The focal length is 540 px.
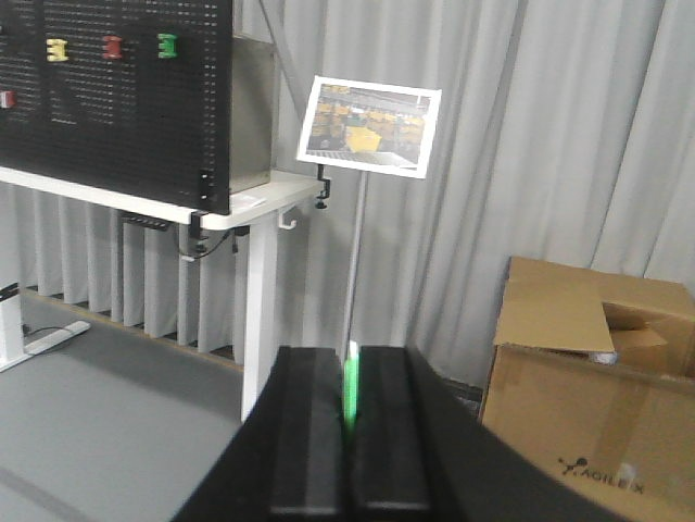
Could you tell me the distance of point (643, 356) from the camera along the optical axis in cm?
133.0

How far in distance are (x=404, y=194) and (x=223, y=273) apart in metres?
0.771

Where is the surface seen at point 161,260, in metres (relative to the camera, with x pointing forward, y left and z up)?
(2.107, 0.729, -0.060)

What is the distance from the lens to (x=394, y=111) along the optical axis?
118.6 cm

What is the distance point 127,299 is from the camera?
222.2 centimetres

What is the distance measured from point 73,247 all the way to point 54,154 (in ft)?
3.868

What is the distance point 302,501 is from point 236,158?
4.007 ft

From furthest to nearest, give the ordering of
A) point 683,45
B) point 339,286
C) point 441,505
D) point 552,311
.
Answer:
point 339,286 → point 683,45 → point 552,311 → point 441,505

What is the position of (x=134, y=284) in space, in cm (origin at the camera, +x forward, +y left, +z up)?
(220.6, 87.3, -16.0)

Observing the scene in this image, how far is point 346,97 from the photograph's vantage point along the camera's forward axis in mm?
1213

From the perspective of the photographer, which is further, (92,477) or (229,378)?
(229,378)

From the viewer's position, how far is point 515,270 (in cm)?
156.2

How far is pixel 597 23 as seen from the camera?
142.1 cm

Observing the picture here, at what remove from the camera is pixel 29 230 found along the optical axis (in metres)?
2.420

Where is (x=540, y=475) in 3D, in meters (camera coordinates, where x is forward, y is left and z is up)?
(0.071, -0.025, -0.030)

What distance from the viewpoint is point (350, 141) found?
3.905 feet

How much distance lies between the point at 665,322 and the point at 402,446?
1.536m

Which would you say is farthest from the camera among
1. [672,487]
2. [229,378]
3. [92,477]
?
[229,378]

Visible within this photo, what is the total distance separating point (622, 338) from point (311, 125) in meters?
0.941

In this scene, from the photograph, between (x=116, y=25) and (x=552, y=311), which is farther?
(x=552, y=311)

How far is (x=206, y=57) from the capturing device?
1052 millimetres

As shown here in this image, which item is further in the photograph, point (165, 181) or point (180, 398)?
point (180, 398)

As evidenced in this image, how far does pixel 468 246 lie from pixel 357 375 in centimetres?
166.1
